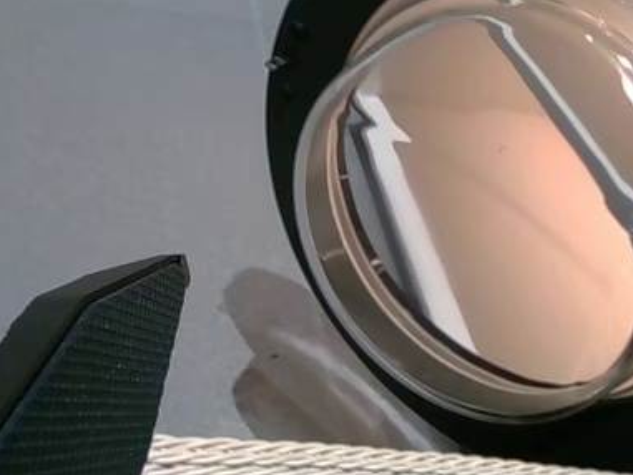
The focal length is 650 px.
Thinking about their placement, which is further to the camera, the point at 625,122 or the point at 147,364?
the point at 625,122

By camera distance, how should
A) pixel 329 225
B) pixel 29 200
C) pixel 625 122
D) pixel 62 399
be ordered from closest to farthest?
pixel 62 399 < pixel 625 122 < pixel 329 225 < pixel 29 200

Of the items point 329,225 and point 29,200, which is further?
point 29,200

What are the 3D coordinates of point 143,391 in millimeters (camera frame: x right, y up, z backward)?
(-25, -22, -99)

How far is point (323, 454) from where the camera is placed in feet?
0.945

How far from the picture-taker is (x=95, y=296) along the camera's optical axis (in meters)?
0.090

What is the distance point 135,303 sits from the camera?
0.097m

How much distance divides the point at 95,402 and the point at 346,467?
220mm

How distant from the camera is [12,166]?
864mm

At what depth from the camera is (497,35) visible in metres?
0.325

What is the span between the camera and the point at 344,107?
399 millimetres

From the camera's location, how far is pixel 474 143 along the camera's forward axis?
0.357m

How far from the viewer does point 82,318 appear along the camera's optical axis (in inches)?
3.36

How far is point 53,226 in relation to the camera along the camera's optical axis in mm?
805

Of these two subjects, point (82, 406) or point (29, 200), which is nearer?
point (82, 406)

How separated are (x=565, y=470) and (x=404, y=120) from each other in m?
0.212

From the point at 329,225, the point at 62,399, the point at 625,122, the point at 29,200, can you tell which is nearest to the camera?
the point at 62,399

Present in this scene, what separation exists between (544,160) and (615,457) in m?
0.211

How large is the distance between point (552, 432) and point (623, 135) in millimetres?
230

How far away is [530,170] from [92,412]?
0.296 metres

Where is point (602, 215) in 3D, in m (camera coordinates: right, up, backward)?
(0.144, 0.011, -0.313)

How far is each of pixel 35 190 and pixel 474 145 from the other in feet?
2.130

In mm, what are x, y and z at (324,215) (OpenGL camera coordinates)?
(6, 15, -436)
